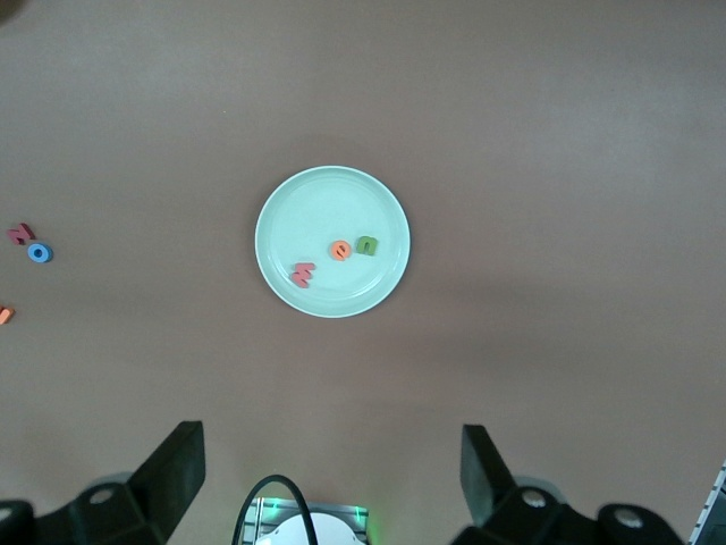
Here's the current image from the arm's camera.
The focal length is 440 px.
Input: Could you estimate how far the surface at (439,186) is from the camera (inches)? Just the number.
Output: 22.7
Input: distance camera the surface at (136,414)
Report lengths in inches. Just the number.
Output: 25.3
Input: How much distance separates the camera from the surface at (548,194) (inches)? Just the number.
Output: 23.0
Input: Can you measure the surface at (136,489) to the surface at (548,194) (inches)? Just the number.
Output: 23.0
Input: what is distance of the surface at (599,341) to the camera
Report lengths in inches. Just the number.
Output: 25.4
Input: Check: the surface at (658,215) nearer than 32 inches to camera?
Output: yes
